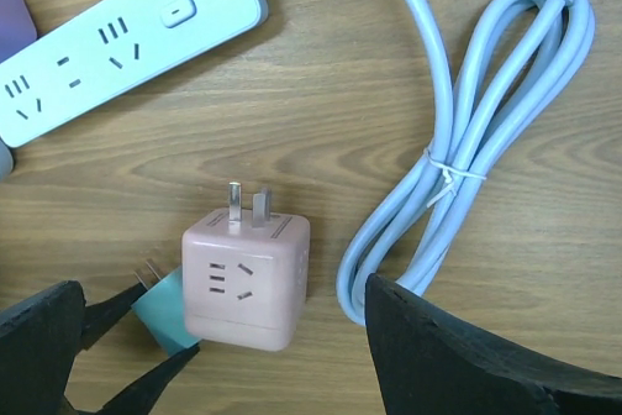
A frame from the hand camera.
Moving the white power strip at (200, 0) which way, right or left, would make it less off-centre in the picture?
right
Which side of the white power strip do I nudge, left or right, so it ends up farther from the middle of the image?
right
